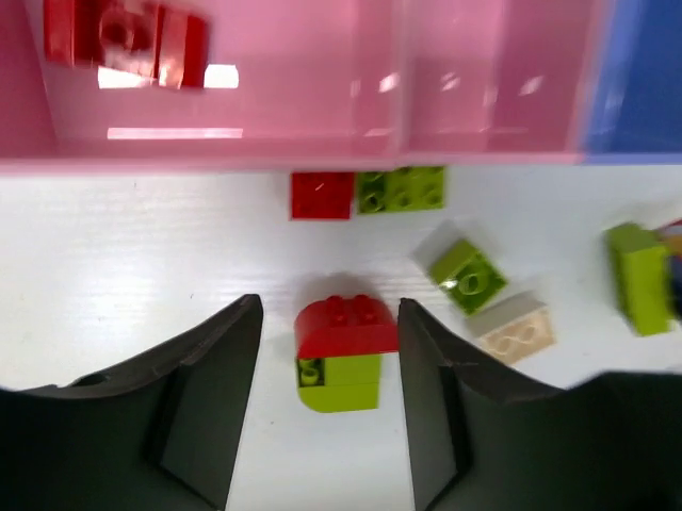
1. Give me the depth of the lime brick @ (401,190). (in metres) Return JSON.
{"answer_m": 0.213}
2. Given 0.5 meters, is the pink bin wall @ (319,143) nearer the camera than that? Return JSON.
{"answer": true}
3. What's the range from the camera to the point at (190,194) (metres)? Return JSON.
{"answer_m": 0.216}
4. How much more depth does the cream brick @ (515,330) have than the red brick @ (321,196) (metres)? Return JSON.
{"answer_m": 0.048}
5. Distance to the point at (478,70) exceeds distance to the point at (242,374) by how much (metres)? Return JSON.
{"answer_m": 0.087}
6. Estimate the real-world distance between the point at (466,283) and the red brick @ (321,196). (in metres) Return JSON.
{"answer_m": 0.098}
7. Guess how far the point at (240,234) is from the lens. (in metres) Return JSON.
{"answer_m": 0.228}
